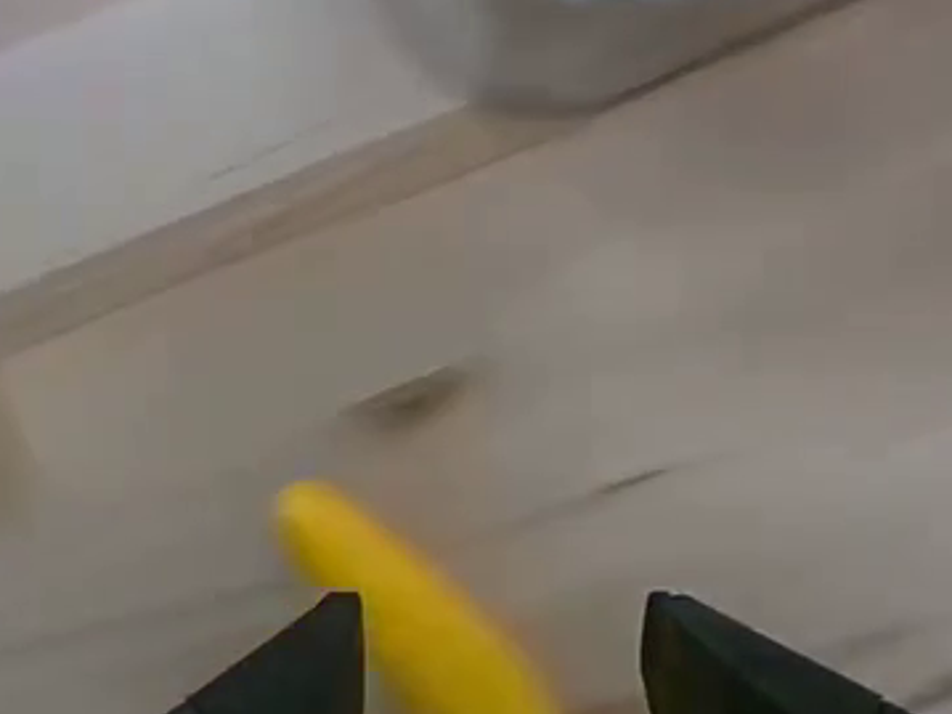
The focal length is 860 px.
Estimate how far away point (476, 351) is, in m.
0.154
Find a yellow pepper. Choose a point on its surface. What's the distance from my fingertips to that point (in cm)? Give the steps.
Where the fingertips would meet: pixel (509, 628), depth ≈ 11.0 cm
Yellow pepper: pixel (428, 643), depth ≈ 14.2 cm
Forward = object depth − fingertip depth = 14.2 − 11.0 = 3.2 cm
Right of the fingertips ≈ -1.0 cm
Down from the fingertips ≈ 0.8 cm
Distance = √(forward² + right² + down²) = √(3.2² + (-1.0)² + 0.8²) = 3.4 cm
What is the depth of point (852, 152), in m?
0.157
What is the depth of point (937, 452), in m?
0.152
